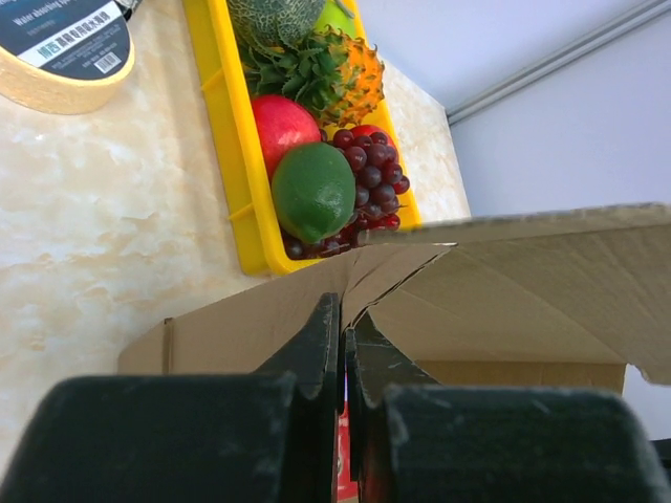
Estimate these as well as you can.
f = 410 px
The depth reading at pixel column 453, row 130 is 94.0 cm.
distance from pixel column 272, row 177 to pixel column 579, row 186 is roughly 65.3 cm
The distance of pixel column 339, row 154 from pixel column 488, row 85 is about 68.4 cm.
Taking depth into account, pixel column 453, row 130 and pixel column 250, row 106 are 71.3 cm apart.
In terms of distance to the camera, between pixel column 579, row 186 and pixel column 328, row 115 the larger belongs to pixel column 579, row 186.
